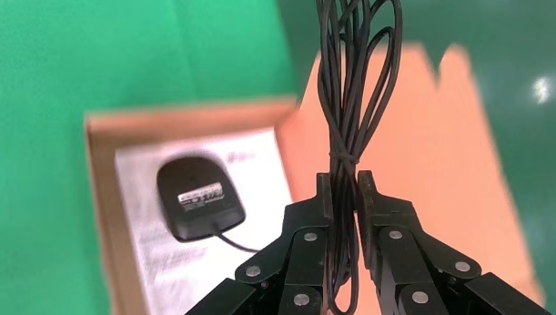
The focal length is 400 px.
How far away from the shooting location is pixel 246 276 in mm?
98

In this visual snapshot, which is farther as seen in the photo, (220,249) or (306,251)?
(220,249)

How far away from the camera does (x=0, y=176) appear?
1.026 ft

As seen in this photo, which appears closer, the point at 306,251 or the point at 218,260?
the point at 306,251

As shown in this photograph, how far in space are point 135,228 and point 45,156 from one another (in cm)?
8.7

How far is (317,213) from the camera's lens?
12.5 cm

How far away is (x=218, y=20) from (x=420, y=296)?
1.308 ft

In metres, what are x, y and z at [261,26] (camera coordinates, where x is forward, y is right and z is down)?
(0.449, -0.017, -0.143)

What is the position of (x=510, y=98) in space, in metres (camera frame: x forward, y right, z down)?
(0.553, 0.340, -0.087)

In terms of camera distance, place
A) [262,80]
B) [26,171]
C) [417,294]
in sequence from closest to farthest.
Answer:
[417,294] → [26,171] → [262,80]

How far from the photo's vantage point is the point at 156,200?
1.137ft

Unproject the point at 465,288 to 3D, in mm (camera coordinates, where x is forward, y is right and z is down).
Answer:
(88, 44, 31)

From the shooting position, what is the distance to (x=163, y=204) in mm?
330

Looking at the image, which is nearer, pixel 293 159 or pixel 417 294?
pixel 417 294

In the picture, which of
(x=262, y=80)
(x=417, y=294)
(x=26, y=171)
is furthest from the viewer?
(x=262, y=80)

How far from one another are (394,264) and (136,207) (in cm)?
28.3

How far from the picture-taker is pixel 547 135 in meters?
0.547

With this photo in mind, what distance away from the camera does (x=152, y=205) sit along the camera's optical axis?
0.344 meters

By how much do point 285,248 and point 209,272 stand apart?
0.832 feet

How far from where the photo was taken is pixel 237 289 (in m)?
0.093

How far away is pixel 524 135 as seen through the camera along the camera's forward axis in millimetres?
542

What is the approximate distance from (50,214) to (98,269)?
0.181 ft

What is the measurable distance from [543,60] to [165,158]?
567 millimetres
